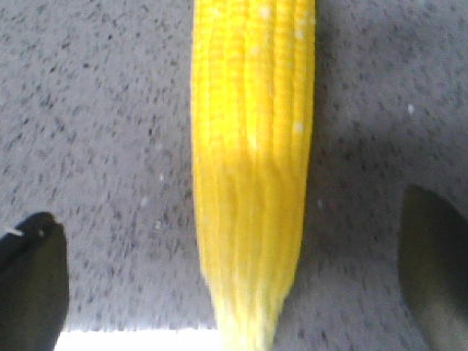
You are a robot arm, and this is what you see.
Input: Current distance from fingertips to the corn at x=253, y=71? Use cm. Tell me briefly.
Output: Measured from the fingertips, the corn is 9.6 cm away.
